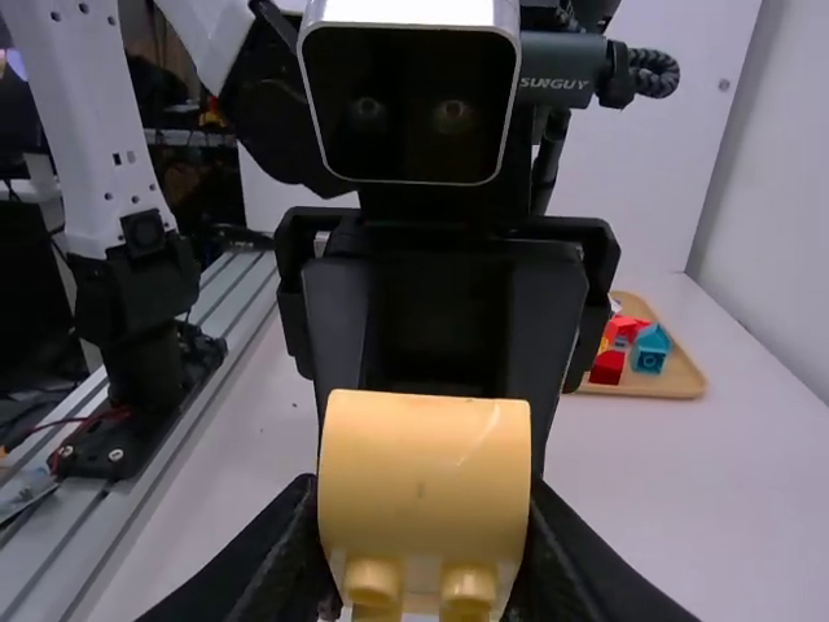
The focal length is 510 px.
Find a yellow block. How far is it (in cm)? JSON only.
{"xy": [426, 468], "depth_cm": 7.5}
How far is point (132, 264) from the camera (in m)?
0.373
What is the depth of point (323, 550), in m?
0.086
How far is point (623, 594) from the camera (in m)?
0.055
